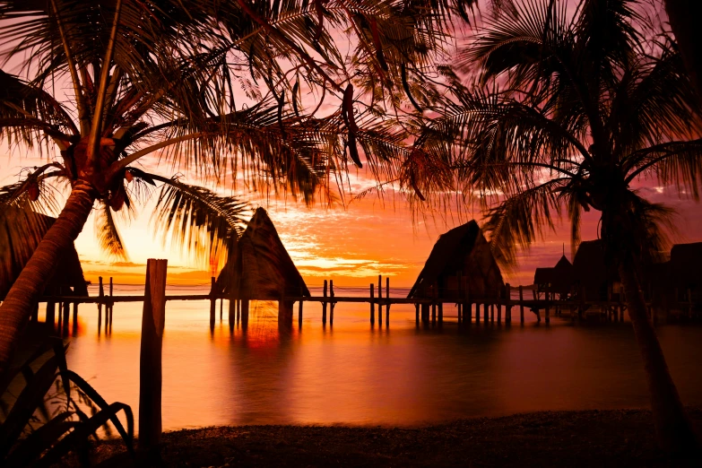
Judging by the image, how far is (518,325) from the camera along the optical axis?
112 ft

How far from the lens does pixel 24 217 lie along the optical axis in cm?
547

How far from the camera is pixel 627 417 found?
666 cm

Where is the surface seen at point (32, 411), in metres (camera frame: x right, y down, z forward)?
(-1.34, 0.75, 2.63)

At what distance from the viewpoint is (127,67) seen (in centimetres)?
375

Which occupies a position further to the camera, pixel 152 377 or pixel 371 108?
pixel 152 377

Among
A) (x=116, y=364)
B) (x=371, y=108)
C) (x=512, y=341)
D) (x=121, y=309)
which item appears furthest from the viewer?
(x=121, y=309)

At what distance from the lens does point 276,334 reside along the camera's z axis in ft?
91.9

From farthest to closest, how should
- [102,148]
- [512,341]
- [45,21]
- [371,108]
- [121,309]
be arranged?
[121,309], [512,341], [102,148], [45,21], [371,108]

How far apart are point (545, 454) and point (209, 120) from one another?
13.1ft

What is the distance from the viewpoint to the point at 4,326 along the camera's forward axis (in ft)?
12.5

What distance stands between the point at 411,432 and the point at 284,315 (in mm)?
24648

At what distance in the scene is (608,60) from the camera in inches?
237

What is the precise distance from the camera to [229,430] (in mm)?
6652

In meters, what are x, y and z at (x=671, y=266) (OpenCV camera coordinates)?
(18.18, 1.85, 35.31)

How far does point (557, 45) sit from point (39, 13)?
4.31 meters

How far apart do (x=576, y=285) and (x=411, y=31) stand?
1531 inches

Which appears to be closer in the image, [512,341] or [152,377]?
[152,377]

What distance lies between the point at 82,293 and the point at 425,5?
2820cm

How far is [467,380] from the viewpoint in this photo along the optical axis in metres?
15.6

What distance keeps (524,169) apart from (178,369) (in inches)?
541

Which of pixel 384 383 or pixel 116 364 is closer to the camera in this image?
pixel 384 383

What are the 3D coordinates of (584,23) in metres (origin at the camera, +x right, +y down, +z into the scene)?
(2.03, -1.83, 5.43)
